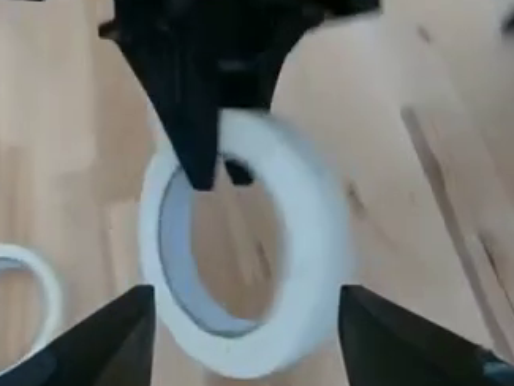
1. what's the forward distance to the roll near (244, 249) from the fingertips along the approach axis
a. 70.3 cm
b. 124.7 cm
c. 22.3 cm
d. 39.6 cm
c
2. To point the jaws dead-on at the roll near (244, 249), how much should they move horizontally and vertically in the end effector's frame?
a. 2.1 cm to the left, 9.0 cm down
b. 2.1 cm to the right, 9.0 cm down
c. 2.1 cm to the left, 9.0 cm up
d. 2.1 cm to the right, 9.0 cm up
b
